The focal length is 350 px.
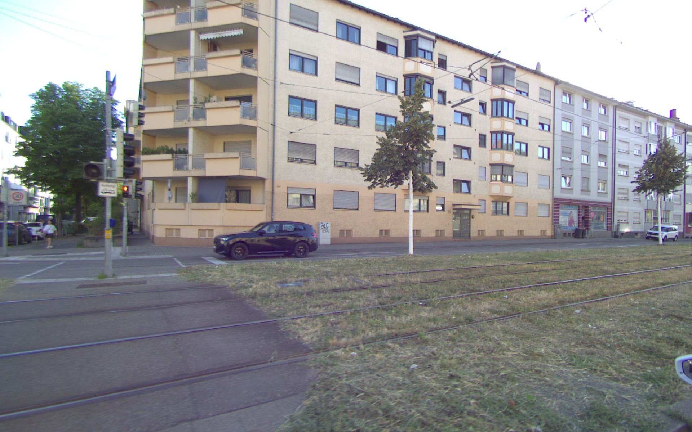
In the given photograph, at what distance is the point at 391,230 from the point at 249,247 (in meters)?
13.1

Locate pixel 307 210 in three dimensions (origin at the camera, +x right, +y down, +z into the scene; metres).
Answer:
(-2.64, -0.53, 22.83)

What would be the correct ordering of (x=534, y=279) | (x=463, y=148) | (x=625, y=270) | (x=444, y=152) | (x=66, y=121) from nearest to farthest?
1. (x=534, y=279)
2. (x=625, y=270)
3. (x=444, y=152)
4. (x=463, y=148)
5. (x=66, y=121)

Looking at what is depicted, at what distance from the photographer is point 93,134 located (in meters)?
34.6

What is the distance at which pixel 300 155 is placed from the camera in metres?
22.6

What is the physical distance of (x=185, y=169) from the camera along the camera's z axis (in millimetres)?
20621

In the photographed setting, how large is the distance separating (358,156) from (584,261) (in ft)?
50.3

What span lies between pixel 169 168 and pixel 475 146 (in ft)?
78.3

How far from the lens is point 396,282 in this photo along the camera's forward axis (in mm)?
7968

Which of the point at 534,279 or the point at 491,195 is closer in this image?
the point at 534,279

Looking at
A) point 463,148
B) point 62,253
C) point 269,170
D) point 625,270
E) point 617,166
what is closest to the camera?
point 625,270

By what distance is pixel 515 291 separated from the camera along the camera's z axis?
728cm

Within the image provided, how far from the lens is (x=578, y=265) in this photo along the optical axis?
11.5 m

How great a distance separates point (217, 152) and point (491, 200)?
23740 mm

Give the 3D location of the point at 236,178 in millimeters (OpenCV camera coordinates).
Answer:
(-7026, -2407, 22257)

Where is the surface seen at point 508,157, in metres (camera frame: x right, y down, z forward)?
(14.27, -5.26, 31.73)

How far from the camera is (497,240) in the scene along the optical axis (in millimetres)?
28325

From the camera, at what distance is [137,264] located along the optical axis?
1176cm

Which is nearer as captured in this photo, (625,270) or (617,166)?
(625,270)

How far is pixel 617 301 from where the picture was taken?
6342mm

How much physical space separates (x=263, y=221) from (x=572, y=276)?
16380 millimetres

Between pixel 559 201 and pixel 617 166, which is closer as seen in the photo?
pixel 559 201

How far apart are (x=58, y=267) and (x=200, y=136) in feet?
40.7
